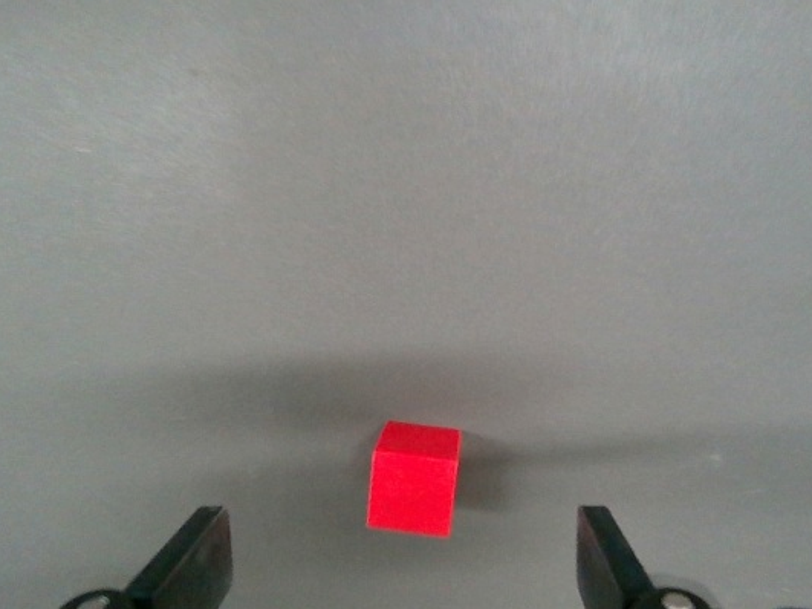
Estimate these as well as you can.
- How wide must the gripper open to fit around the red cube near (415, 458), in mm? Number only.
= 32
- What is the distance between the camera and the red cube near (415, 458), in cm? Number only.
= 22.8
